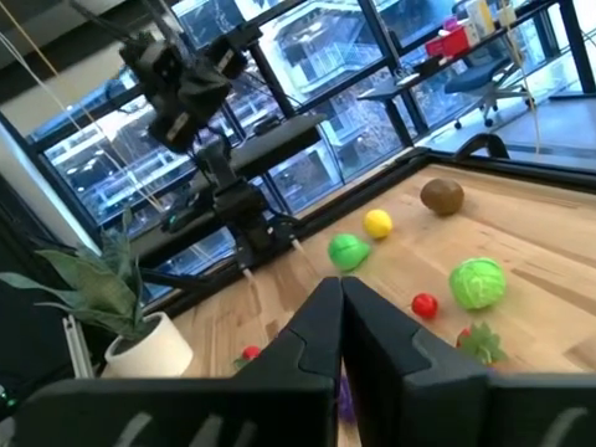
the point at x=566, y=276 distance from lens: 0.353 metres
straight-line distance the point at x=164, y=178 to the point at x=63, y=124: 0.820 metres
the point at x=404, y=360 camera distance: 0.062 metres
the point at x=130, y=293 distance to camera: 0.540 metres
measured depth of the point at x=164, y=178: 3.305 metres
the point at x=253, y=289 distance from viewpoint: 0.693 metres
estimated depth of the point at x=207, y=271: 0.876 metres
